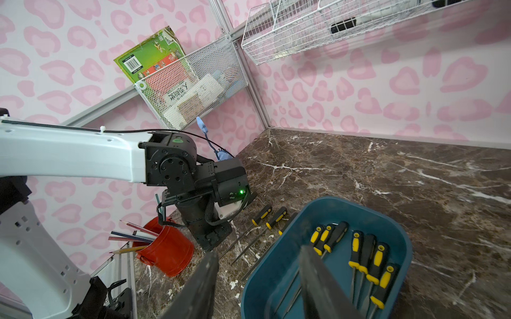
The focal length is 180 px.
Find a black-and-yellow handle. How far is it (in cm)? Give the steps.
Position in the image: (267, 209)
Edges: (253, 223), (270, 205)
Apparent size = sqrt((270 - 253)^2 + (223 - 205)^2) = 25 px
Actual size ≈ 6.1 cm
Distance from the camera = focal length * actual size / apparent size = 180 * 6.1 / 25 = 43.9 cm
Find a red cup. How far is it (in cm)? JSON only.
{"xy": [167, 254], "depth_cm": 42.7}
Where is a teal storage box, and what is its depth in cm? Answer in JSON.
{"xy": [329, 209], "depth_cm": 35.6}
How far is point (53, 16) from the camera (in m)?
0.47
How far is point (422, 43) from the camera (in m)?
0.36
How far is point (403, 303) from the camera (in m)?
0.24
